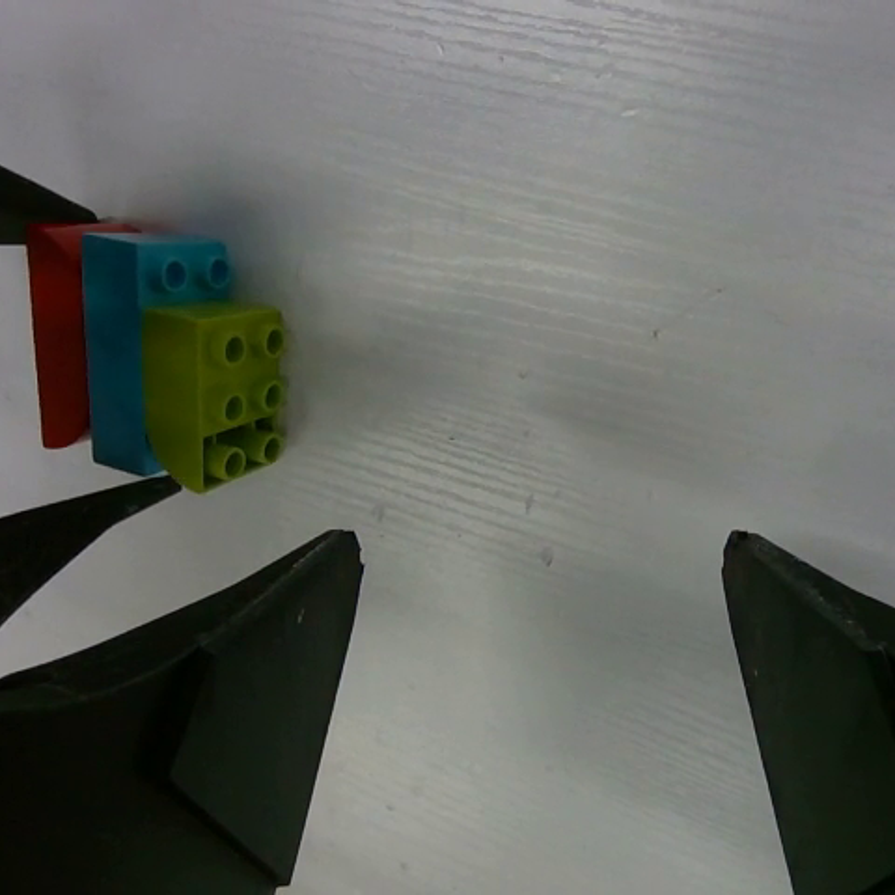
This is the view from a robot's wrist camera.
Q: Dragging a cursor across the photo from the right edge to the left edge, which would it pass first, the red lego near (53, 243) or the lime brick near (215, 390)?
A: The lime brick.
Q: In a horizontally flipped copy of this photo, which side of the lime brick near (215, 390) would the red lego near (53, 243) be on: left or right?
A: Right.
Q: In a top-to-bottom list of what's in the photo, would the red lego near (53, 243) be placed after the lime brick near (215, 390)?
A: No.
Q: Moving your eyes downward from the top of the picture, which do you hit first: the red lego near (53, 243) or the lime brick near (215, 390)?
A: The red lego.
